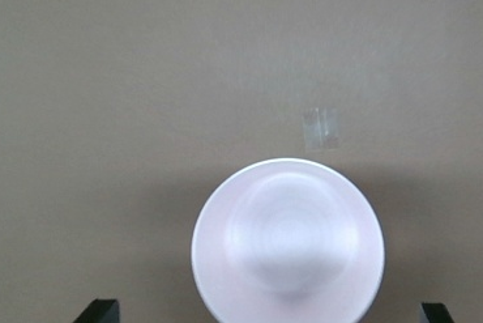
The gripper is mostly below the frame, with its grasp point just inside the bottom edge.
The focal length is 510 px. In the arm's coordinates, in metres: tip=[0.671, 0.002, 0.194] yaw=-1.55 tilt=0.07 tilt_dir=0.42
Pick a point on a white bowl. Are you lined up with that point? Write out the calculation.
White bowl: at (289, 238)
Going straight down, the gripper lands at: (295, 211)
Error right in the image ≈ -0.004 m
Error up in the image ≈ -0.017 m
Image right, in the arm's axes = (cos(yaw), sin(yaw)) = (cos(-1.55), sin(-1.55)) = (0.021, -1.000)
Image up, in the arm's axes = (-sin(yaw), cos(yaw)) = (1.000, 0.021)
Move = error right × image right + error up × image up = -0.004 × (0.021, -1.000) + (-0.017) × (1.000, 0.021) = (-0.017, 0.004) m
New position = tip + move = (0.671, 0.002) + (-0.017, 0.004) = (0.654, 0.006) m
Length of the move = √((-0.017)² + 0.004²) = 0.017 m
Lined up (within 0.02 m)? 0.017 < 0.02, so yes
